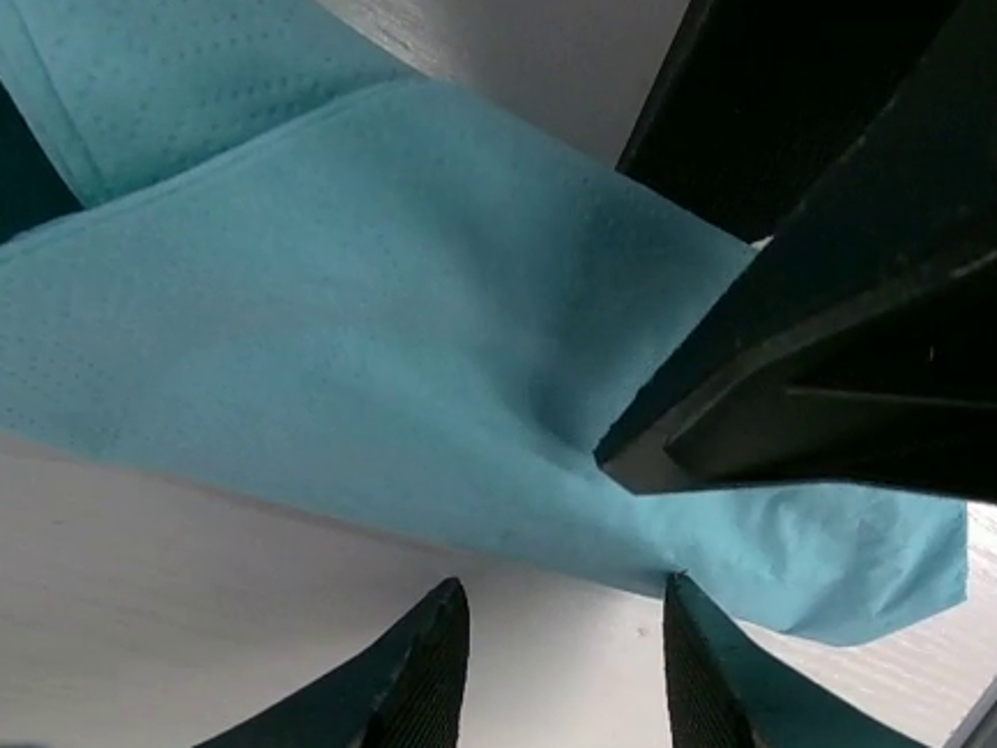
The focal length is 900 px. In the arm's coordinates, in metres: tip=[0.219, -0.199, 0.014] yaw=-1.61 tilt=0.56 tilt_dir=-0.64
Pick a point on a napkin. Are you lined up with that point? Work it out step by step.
Napkin: pixel (358, 321)
Going straight down, the gripper lands at: (546, 576)
Error right in the image ≈ -0.029 m
Error up in the image ≈ 0.050 m
Image right, in the arm's axes = (cos(yaw), sin(yaw)) = (cos(-1.61), sin(-1.61)) = (-0.039, -0.999)
Image up, in the arm's axes = (-sin(yaw), cos(yaw)) = (0.999, -0.039)
Move = error right · image right + error up · image up = -0.029 · (-0.039, -0.999) + 0.050 · (0.999, -0.039) = (0.051, 0.027) m
New position = tip + move = (0.219, -0.199) + (0.051, 0.027) = (0.270, -0.172) m
Distance to move = √(0.051² + 0.027²) = 0.058 m
Lined up (within 0.02 m)? 0.058 ≥ 0.02, so no
